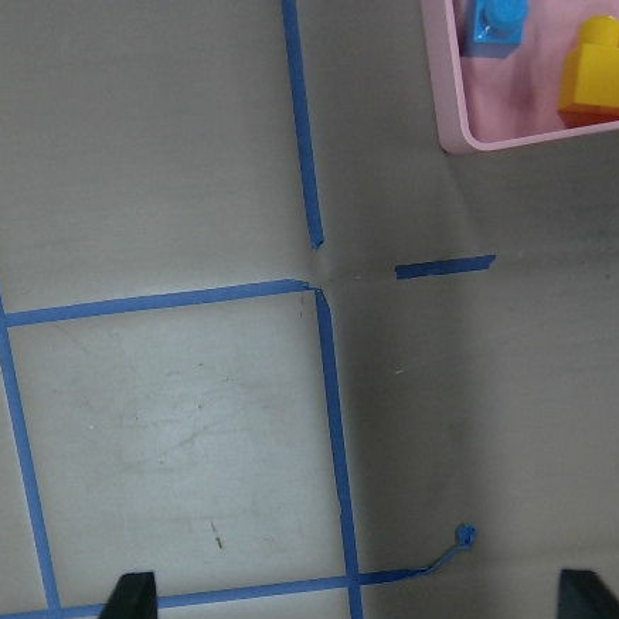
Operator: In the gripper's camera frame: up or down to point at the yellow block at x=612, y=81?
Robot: up
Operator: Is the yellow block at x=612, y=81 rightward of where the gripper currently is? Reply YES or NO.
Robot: YES
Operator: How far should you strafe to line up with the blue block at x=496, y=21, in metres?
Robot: right 0.100
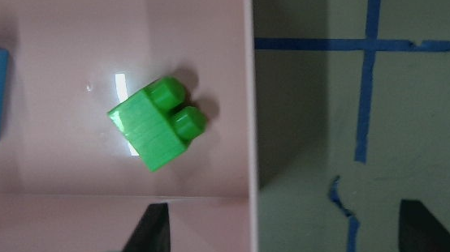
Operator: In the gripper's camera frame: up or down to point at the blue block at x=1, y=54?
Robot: up
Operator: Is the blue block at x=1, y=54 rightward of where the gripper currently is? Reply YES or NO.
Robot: NO
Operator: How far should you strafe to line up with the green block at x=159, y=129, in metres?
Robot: left 0.090
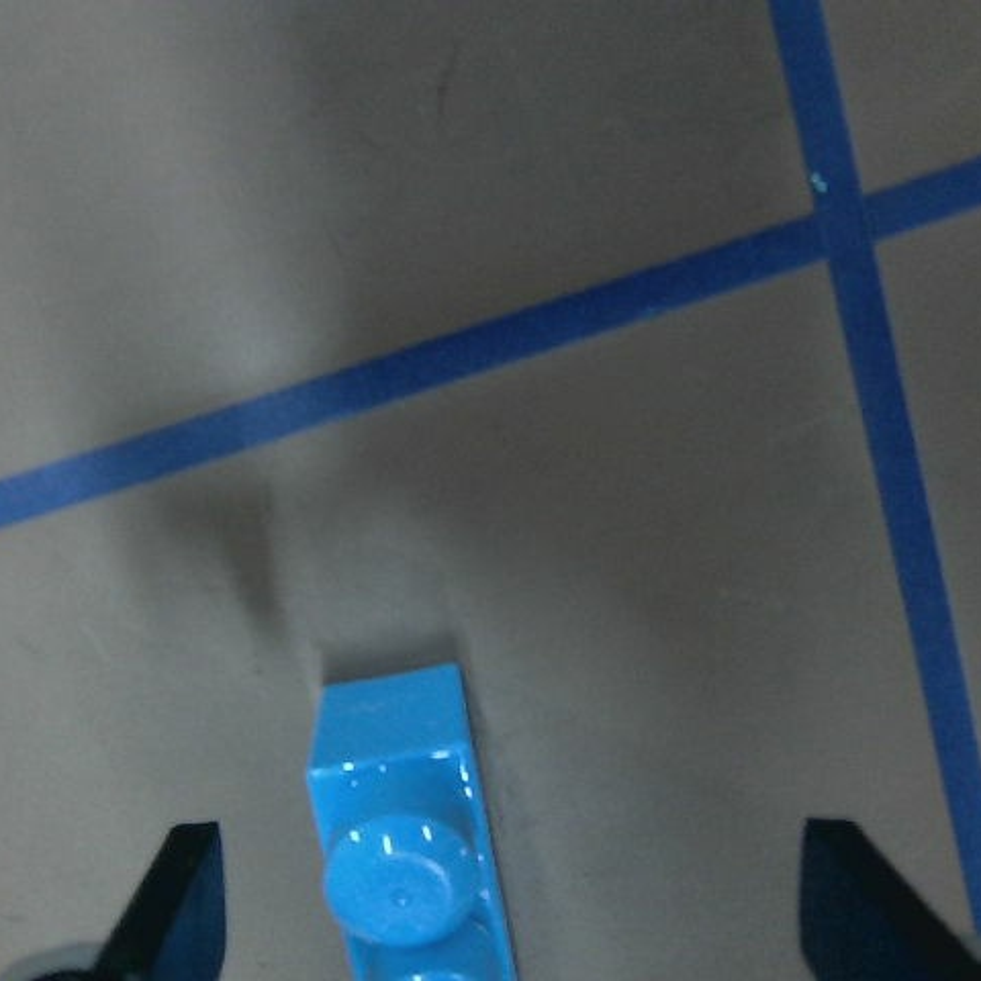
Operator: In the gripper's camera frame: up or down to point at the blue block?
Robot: down
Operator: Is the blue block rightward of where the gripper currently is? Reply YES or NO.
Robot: NO
